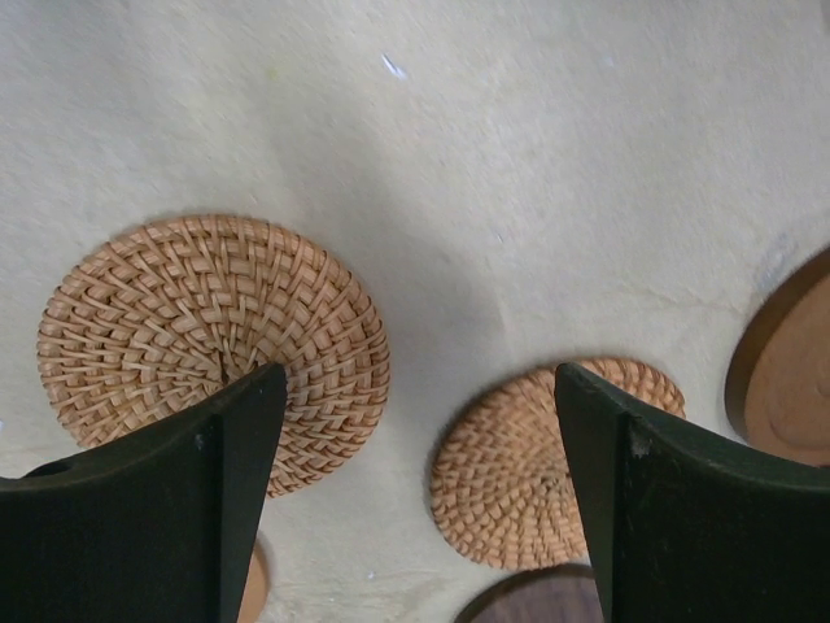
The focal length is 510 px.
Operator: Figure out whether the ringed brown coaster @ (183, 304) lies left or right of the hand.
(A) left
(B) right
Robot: (A)
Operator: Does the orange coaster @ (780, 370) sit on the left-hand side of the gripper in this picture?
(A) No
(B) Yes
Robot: (A)
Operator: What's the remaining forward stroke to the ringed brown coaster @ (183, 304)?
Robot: 6 millimeters
